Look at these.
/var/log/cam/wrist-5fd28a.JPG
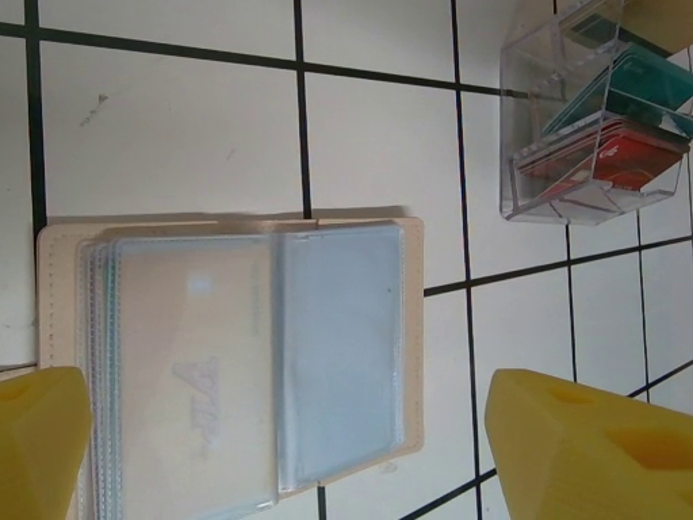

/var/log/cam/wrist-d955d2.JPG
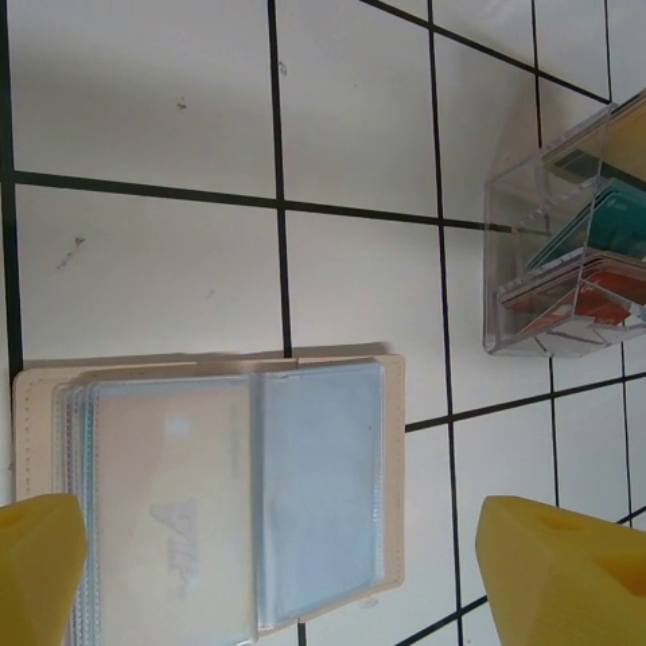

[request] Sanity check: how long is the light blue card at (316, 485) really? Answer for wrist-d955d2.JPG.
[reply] A ruler laid along the light blue card at (316, 485) would read about 97 millimeters.
